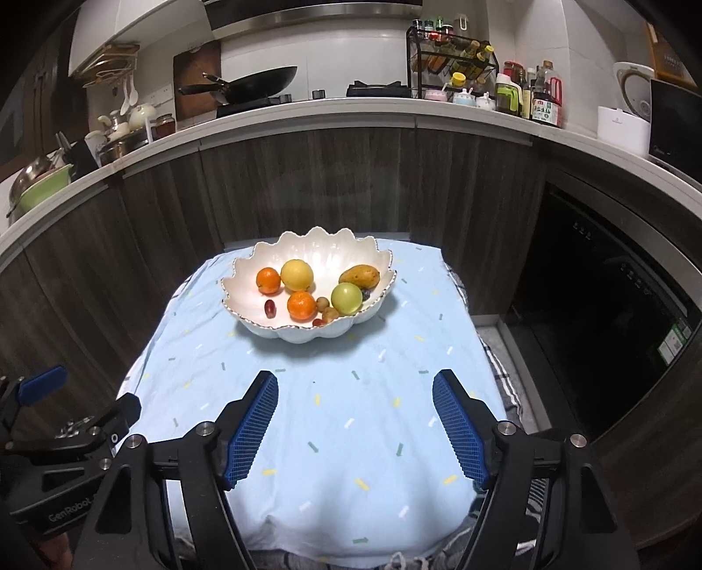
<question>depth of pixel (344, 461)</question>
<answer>Approximately 9.9 inches.</answer>
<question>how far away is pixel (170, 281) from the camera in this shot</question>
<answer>Approximately 34.1 inches.</answer>
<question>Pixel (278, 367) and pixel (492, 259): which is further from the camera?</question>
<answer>Pixel (492, 259).</answer>
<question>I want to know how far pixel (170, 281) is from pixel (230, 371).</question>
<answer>Approximately 30.0 inches.</answer>
